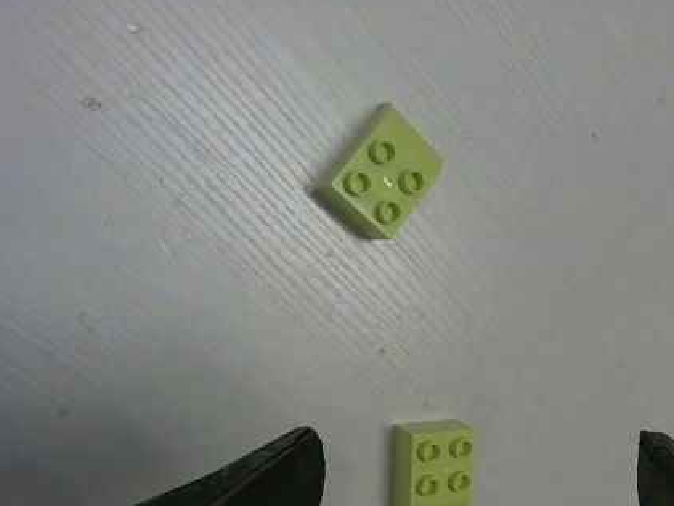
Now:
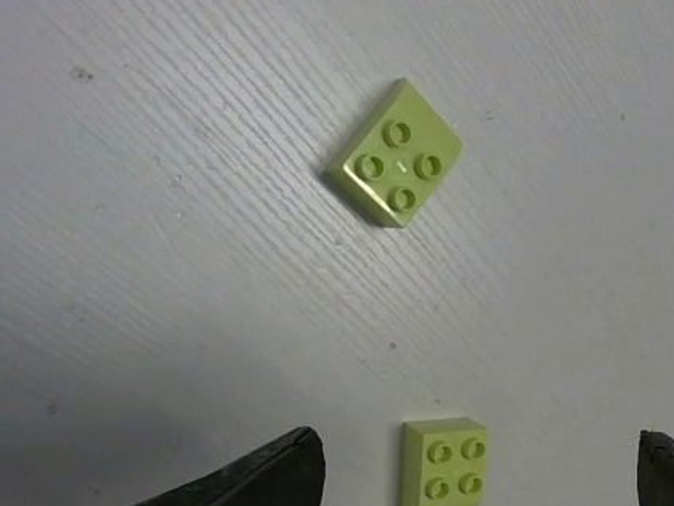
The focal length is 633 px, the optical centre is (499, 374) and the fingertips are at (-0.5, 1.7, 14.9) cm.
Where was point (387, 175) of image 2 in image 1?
[373, 190]
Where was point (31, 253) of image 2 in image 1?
[44, 266]
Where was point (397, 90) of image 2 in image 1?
[381, 113]
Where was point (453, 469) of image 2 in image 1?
[442, 467]
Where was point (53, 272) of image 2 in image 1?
[65, 284]
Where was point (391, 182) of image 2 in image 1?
[377, 196]
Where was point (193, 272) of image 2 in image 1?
[194, 283]
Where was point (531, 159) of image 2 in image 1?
[509, 175]
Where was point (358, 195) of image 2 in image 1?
[347, 209]
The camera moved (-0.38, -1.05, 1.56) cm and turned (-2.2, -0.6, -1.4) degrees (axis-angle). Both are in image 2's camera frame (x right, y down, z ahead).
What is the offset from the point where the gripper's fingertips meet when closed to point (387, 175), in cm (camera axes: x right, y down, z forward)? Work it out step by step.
Match in image 1: (373, 190)
Lens distortion: small, but the parallax is too slight for a reliable depth
Depth ~ 22.6 cm
Right of the camera = (x - centre x) * depth / focal length = (387 - 499) * 22.6 / 633 = -4.0 cm
Down from the camera = (y - centre y) * depth / focal length = (175 - 374) * 22.6 / 633 = -7.1 cm
From the fingertips = (right, down, depth) - fingertips = (-4.0, -7.1, 22.6) - (-0.5, 1.7, 14.9) = (-3.5, -8.8, 7.7) cm
Would closing now pinch that exact spot? no
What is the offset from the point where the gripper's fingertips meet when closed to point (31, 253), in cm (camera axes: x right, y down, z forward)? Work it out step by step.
Match in image 1: (44, 266)
Lens distortion: small
Without the rotation = (44, 266) rotated by (2.2, 0.6, 1.4) degrees = (54, 231)
Shift in x = 54 - 31 = 23 px
Pixels from centre = 54 - 499 = -445 px
Depth = (focal length * move right - pixels from centre * move ahead) / shift = (633 * (-0.38) - (-445) * 1.56) / 23 = (-240.54 - (-694.2)) / 23 = 453.66 / 23 = 19.7 cm
Right of the camera ~ -14.8 cm
Down from the camera ~ -3.8 cm
From the fingertips = (right, down, depth) - fingertips = (-14.8, -3.8, 19.7) - (-0.5, 1.7, 14.9) = (-14.3, -5.5, 4.8) cm
Would closing now pinch that exact spot? no
